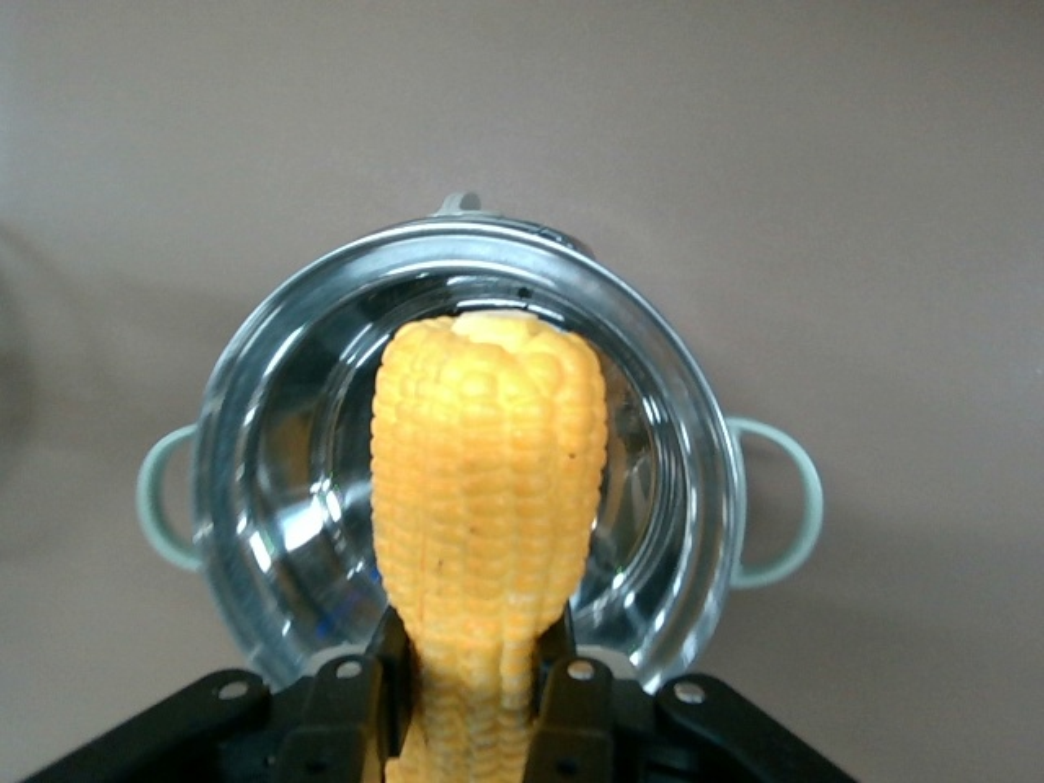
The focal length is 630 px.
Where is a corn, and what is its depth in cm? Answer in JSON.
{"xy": [486, 444], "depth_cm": 11.5}
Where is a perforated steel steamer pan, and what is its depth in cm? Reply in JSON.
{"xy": [281, 547], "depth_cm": 30.6}
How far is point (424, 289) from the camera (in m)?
0.282
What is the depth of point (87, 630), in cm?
44.7
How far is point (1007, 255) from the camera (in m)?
0.355
